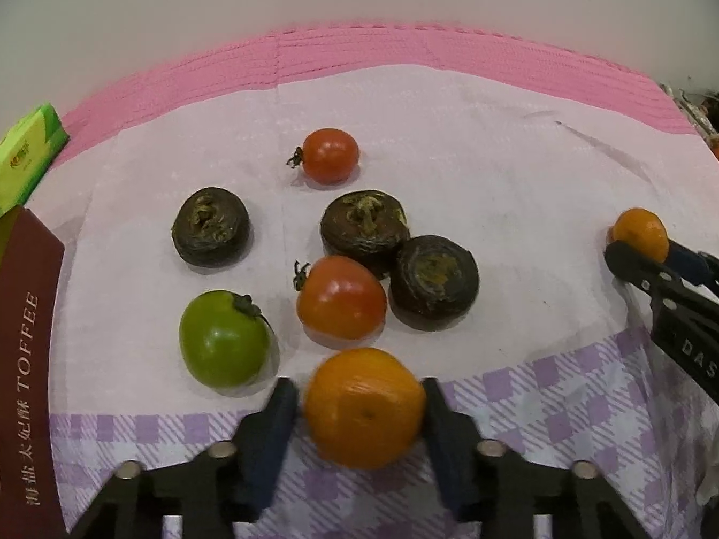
Operator: Which way would a fan aimed from the green tomato at column 224, row 335 at the large orange mandarin at column 364, row 407 push the air, left or right as seen by the camera?
Robot: Right.
Operator: If the green tomato at column 224, row 335 started tipping sideways toward the large orange mandarin at column 364, row 407, which side of the green tomato at column 224, row 335, left or right as the camera sees it, would need a brace?
Robot: Right.
